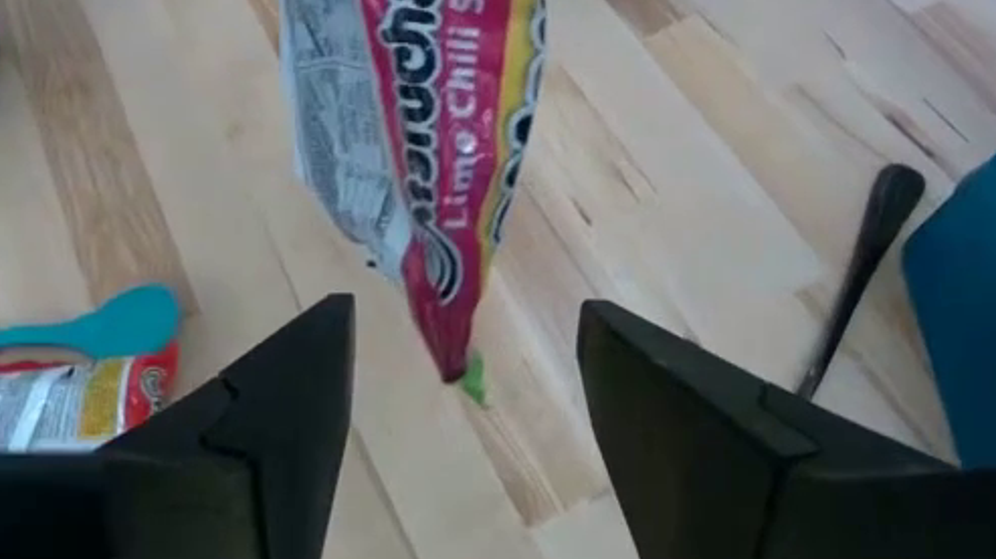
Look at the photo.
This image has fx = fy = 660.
(1) Sideways move to line up with the snack packet at (25, 404), please. (in centimetres)
Solution: Centering the tool tip on the snack packet at (25, 404) calls for a sideways translation of 16.3 centimetres left.
(2) Up-down offset from the TCP line to the snack packet at (25, 404), per the wrist camera? (in centimetres)
Solution: Relative to where the jaws point in the wrist view, the snack packet at (25, 404) is 10.6 centimetres down.
(3) Does the end effector need a leftward or rightward shift to align with the black spoon?
Solution: For alignment with the black spoon, the direction of travel is right.
(4) The black spoon: still ahead of the fingertips after they advance 9.2 centimetres in the direction they face? (yes/no)
Solution: Yes
